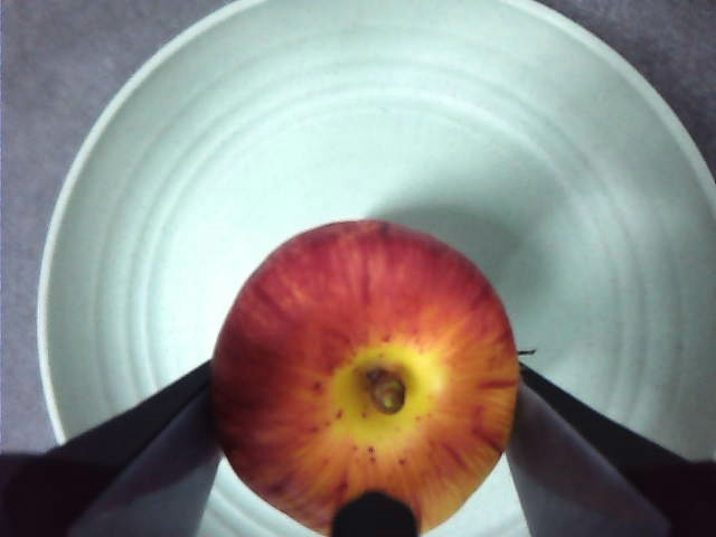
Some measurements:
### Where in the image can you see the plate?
(337, 134)

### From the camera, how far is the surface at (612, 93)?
Approximately 0.140 m

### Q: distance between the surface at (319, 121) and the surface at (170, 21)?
Approximately 0.064 m

